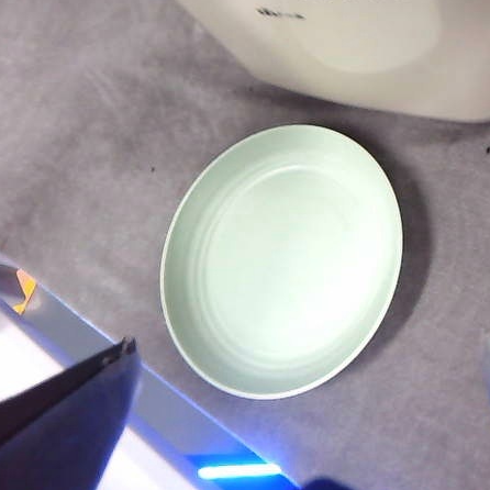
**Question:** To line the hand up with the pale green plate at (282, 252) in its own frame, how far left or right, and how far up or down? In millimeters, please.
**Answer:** 24 millimetres left, 60 millimetres down

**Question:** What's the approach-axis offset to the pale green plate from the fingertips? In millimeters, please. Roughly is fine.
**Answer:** 234 millimetres

